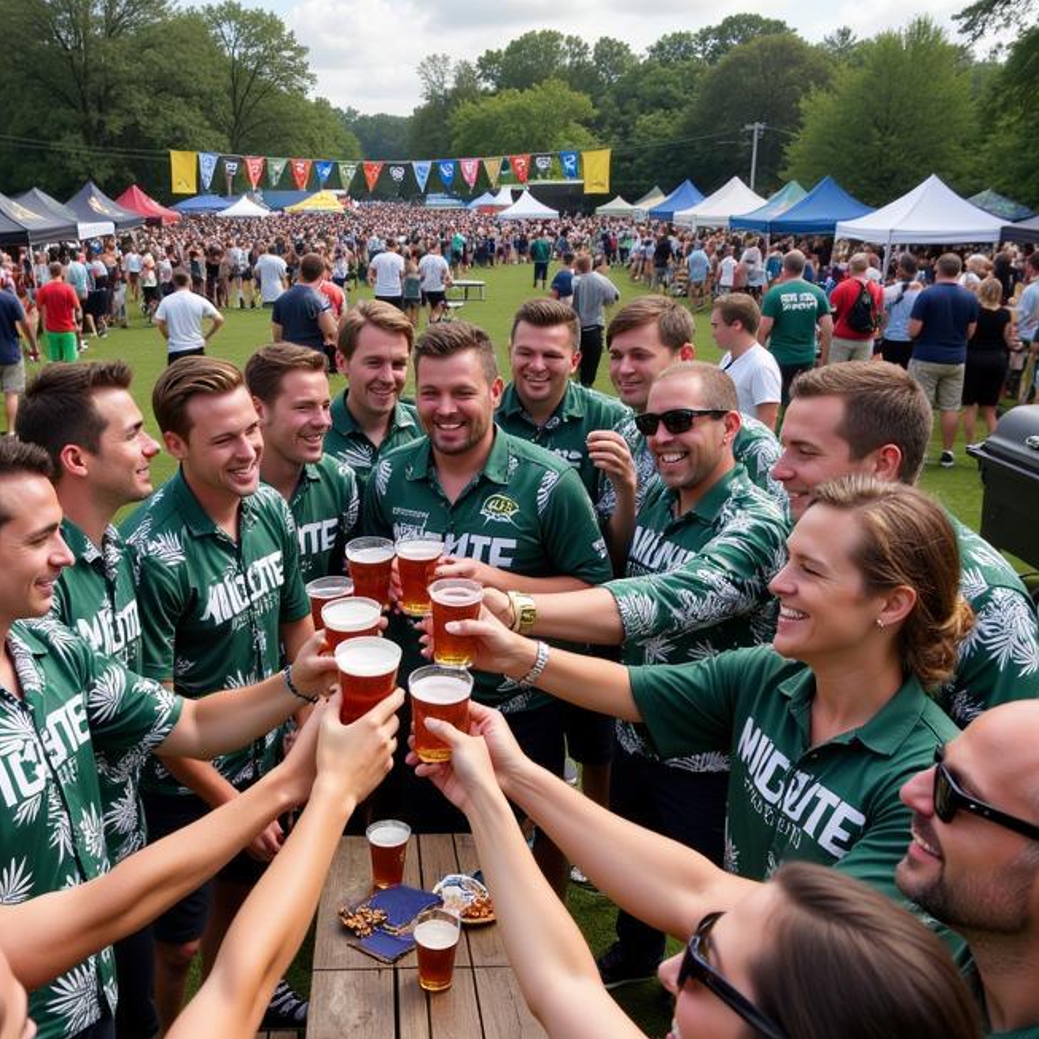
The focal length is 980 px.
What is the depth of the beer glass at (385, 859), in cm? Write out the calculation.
Endpoints: (386, 820), (394, 886)
Physical span ≈ 21.5 cm
Span in pixels = √((394 - 386)² + (886 - 820)²) = 66 px
Depth = focal length × physical span / span in pixels = 980 × 21.5 / 66 = 319.2 cm
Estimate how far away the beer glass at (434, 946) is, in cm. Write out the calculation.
Endpoints: (434, 911), (443, 991)
Physical span ≈ 22.4 cm
Span in pixels = √((443 - 434)² + (991 - 911)²) = 81 px
Depth = focal length × physical span / span in pixels = 980 × 22.4 / 81 = 271.0 cm
